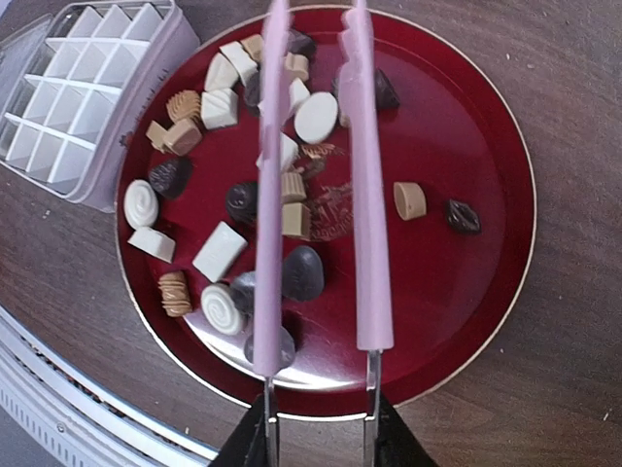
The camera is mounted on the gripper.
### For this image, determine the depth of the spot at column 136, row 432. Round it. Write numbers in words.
Twenty-two centimetres.

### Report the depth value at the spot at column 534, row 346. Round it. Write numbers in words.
Twenty centimetres.

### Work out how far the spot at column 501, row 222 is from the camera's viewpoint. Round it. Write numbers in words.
Twenty-one centimetres.

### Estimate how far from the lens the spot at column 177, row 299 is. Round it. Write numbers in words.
Twenty-one centimetres.

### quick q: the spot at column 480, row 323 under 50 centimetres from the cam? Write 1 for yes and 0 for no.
1

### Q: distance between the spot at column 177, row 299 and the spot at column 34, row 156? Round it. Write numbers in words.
Eighteen centimetres.

